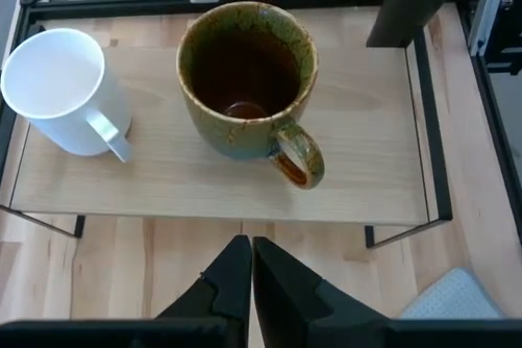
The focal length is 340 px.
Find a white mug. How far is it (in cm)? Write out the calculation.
Position in the image: (56, 78)
Edge pixels: (47, 136), (105, 61)
Span in pixels = √((105 - 47)² + (136 - 61)²) = 95 px
True span ≈ 8.1 cm
Distance = focal length · true span / span in pixels = 340 · 8.1 / 95 = 29.0 cm
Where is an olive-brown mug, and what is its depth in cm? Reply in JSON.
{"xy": [244, 78], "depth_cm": 31.1}
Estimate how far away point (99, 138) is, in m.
0.30
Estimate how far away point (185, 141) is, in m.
0.36
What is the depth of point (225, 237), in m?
0.49
